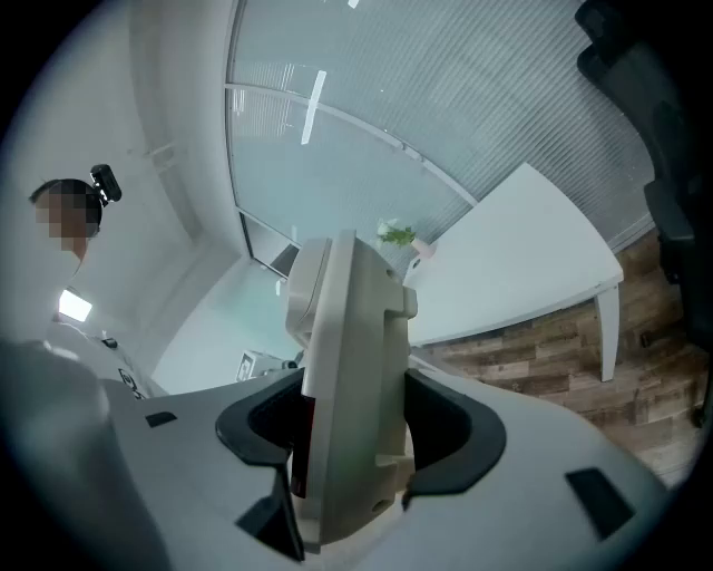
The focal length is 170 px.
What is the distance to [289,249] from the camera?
2.311 meters

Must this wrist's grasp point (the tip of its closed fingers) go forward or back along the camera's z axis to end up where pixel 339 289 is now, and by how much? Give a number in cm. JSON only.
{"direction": "back", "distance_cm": 2.0}

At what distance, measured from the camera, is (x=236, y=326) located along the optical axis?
1.696m

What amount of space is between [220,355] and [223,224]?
59.57 inches

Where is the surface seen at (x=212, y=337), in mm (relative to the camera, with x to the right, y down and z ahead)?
(-1666, 622, 1536)

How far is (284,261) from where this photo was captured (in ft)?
7.377

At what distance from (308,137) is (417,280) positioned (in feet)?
3.001

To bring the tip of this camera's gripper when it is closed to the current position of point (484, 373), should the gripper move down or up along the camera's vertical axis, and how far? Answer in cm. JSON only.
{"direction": "down", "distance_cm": 48.5}

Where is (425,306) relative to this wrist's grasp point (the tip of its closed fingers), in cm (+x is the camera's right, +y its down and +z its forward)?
(25.2, 2.9, 47.1)

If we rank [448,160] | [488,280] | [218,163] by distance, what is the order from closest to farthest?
1. [488,280]
2. [448,160]
3. [218,163]

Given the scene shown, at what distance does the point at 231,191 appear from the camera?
1135 millimetres

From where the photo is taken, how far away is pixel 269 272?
6.776ft

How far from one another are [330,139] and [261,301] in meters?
1.864

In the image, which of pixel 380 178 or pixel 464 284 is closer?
pixel 464 284

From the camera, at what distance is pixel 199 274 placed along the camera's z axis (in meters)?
1.708

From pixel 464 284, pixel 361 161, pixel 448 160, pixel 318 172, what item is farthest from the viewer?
pixel 318 172

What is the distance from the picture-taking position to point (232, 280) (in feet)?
6.048

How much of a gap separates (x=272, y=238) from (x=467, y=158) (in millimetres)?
2174

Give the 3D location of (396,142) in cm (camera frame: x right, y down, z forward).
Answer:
(16.8, -60.5, 58.6)

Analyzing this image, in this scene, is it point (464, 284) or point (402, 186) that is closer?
point (464, 284)

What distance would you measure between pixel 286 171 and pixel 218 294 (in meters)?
1.729

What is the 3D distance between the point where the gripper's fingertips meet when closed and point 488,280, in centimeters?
42.1

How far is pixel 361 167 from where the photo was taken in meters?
0.741

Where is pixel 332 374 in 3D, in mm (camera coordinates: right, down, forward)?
(-11, 40, 69)

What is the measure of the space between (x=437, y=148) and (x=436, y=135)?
0.184ft

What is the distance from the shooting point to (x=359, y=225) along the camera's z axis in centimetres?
102.4

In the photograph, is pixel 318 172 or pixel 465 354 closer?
pixel 318 172
